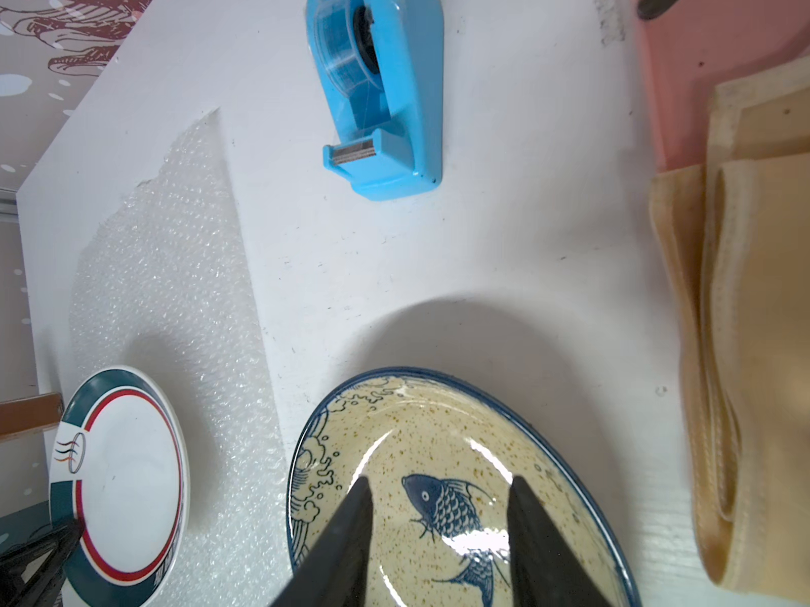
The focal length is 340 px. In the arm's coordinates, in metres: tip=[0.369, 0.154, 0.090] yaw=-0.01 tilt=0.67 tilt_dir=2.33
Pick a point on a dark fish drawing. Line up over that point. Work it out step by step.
Dark fish drawing: pixel (448, 508)
Where the gripper would land: (508, 426)
Gap right in the image ~ -0.035 m
Gap up in the image ~ -0.050 m
Image right, in the arm's axes = (cos(yaw), sin(yaw)) = (cos(-0.01), sin(-0.01)) = (1.000, -0.010)
Image up, in the arm's axes = (-sin(yaw), cos(yaw)) = (0.010, 1.000)
Move = gap right * image right + gap up * image up = -0.035 * (1.000, -0.010) + (-0.050) * (0.010, 1.000) = (-0.036, -0.050) m
New position = tip + move = (0.369, 0.154) + (-0.036, -0.050) = (0.333, 0.104) m
Length of the move = sqrt((-0.036)**2 + (-0.050)**2) = 0.062 m
Lined up to begin with (within 0.02 m)? 0.062 >= 0.02, so no
